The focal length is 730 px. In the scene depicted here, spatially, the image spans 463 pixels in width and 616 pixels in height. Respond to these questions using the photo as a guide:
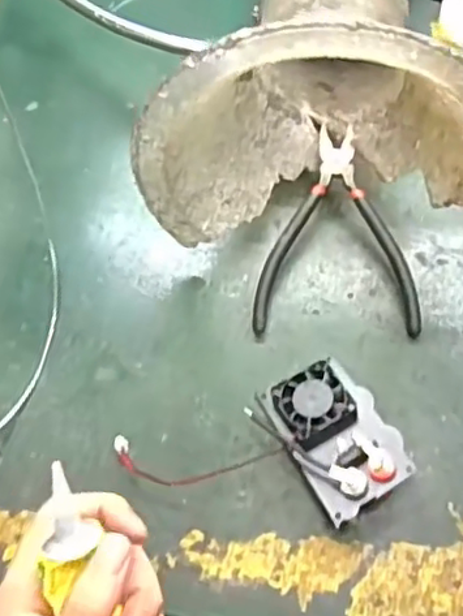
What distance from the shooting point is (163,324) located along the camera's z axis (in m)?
0.481

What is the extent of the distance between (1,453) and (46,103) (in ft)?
0.866

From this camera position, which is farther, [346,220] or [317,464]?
[346,220]

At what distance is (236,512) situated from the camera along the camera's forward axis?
0.436 metres

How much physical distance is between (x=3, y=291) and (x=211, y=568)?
0.216m

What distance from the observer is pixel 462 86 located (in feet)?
1.117

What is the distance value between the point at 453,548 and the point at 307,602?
86mm

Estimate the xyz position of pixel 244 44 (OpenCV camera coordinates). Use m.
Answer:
(0.006, -0.126, 0.337)

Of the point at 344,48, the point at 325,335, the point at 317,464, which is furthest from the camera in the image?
the point at 325,335

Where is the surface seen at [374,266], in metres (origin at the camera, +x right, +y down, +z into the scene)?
(0.097, -0.028, 0.486)

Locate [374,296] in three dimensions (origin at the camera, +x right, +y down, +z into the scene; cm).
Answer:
(9.6, -0.8, 47.9)

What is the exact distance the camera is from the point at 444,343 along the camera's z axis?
46.5 cm

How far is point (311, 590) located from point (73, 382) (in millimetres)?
185

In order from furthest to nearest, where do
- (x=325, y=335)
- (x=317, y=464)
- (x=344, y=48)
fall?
(x=325, y=335) > (x=317, y=464) > (x=344, y=48)

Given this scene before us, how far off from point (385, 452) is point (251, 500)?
83 mm

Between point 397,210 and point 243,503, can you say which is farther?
point 397,210

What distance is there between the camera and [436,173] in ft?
1.469

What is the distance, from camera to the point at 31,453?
0.450m

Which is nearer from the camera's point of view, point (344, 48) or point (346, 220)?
point (344, 48)

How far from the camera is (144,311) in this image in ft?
1.584

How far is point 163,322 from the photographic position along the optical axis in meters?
0.481

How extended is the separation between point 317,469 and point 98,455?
0.128 m

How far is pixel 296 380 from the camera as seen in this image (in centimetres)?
44.8
